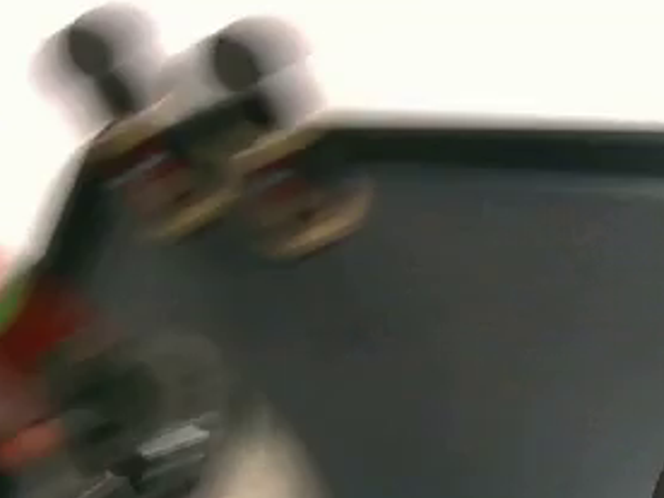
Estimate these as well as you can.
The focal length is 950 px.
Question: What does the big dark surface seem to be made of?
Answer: It looks like smooth, matte plastic, though the blur makes it hard to be sure.

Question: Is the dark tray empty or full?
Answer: Mostly empty in the visible part

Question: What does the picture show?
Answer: A motion-blurred view of a large dark tray-like surface on a white background, with two whitish rounded items and two red and tan items near its upper left corner, and blurry red, green and grey parts at the lower left.

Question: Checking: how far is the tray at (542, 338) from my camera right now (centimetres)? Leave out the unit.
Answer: 39.1

